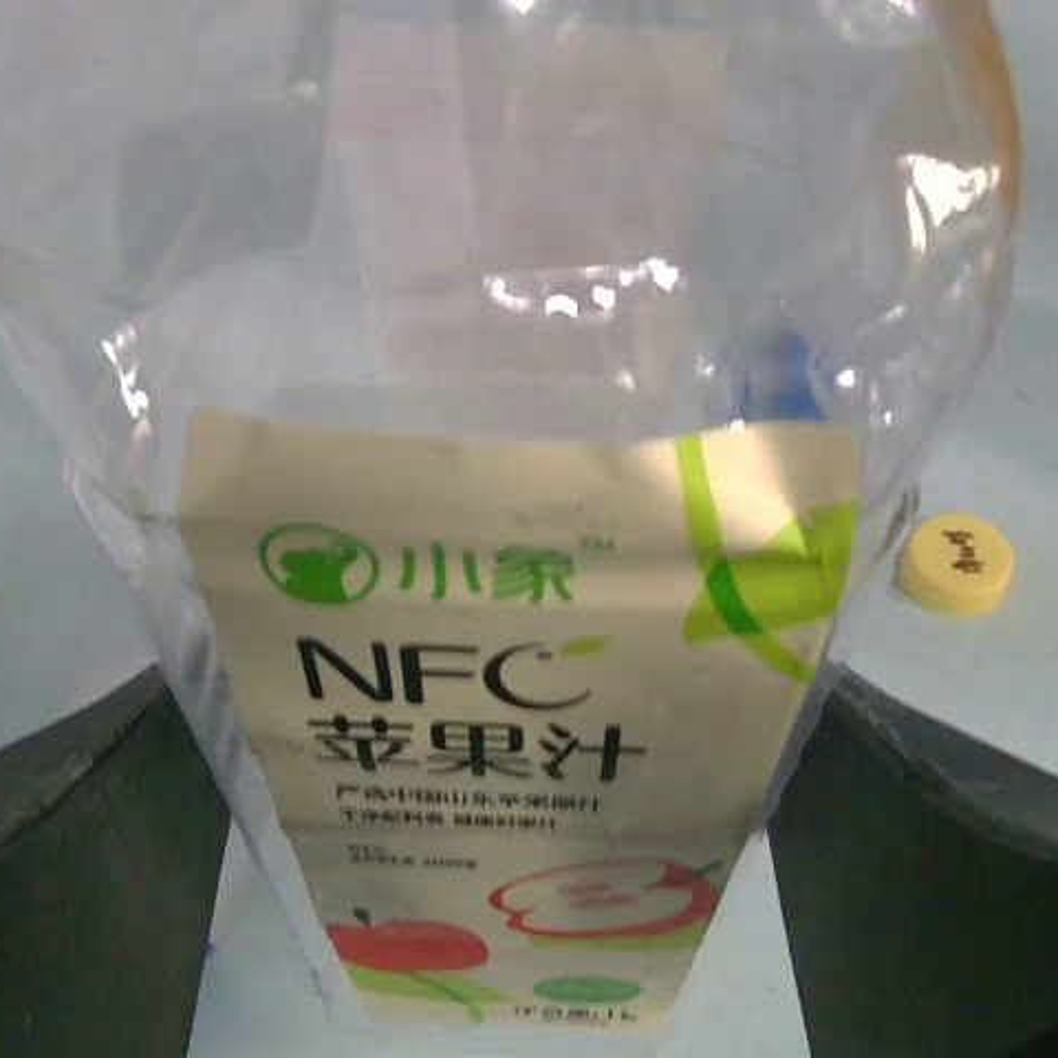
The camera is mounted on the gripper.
If you cut the picture in two and binned the half with the yellow cap @ (x=959, y=560), which half, right or left, did you bin?
a) right
b) left
a
After spinning the image a full circle, would the yellow cap @ (x=959, y=560) lie left or right of centre?
a) left
b) right
b
